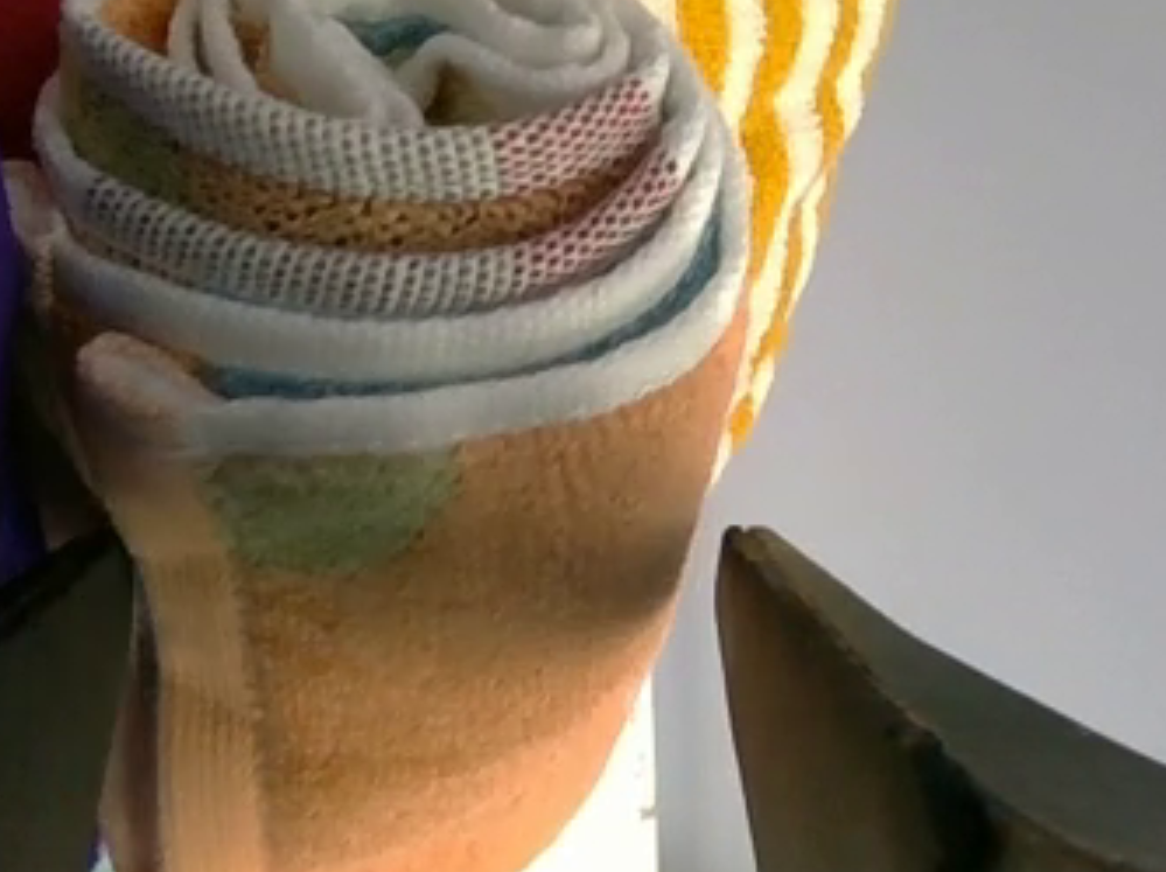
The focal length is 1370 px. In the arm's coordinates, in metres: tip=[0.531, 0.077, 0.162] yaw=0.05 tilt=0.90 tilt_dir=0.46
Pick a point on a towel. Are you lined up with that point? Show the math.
Towel: at (383, 194)
Spot straight below the gripper: (427, 551)
Offset right in the picture ~ -0.012 m
Offset up in the picture ~ 0.050 m
Picture right, in the arm's axes = (cos(yaw), sin(yaw)) = (cos(0.05), sin(0.05)) = (0.999, 0.050)
Picture up, in the arm's axes = (-sin(yaw), cos(yaw)) = (-0.050, 0.999)
Move = offset right * picture right + offset up * picture up = -0.012 * (0.999, 0.050) + 0.050 * (-0.050, 0.999) = (-0.014, 0.049) m
Goal = tip + move = (0.531, 0.077) + (-0.014, 0.049) = (0.517, 0.126) m
Distance to move = sqrt((-0.014)**2 + 0.049**2) = 0.051 m
Lined up (within 0.02 m)? 0.051 >= 0.02, so no
